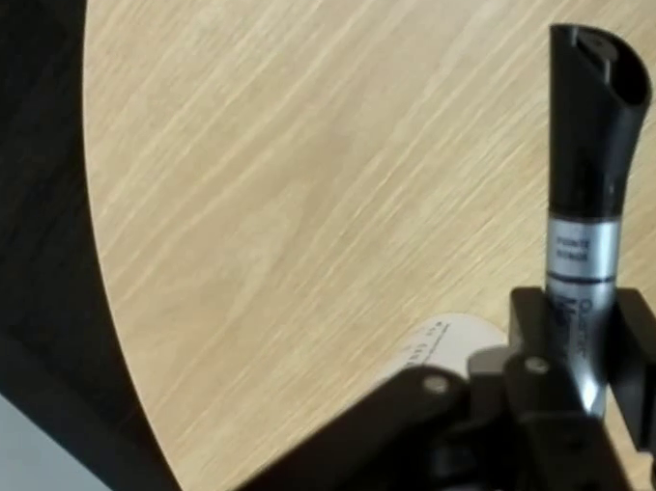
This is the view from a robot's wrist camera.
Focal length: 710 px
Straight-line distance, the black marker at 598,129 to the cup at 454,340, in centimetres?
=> I get 21.1 cm.
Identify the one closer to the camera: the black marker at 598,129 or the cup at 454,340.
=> The black marker, it seems.
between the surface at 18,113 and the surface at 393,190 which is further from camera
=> The surface at 18,113 is deeper.
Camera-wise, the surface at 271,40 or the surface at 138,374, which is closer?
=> Looks like the surface at 271,40.
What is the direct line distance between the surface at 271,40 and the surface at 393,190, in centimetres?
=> Just about 9.3 cm.
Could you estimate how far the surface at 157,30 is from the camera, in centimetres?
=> About 37.9 cm from the camera.
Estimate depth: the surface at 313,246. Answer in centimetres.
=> Close to 38.8 cm.
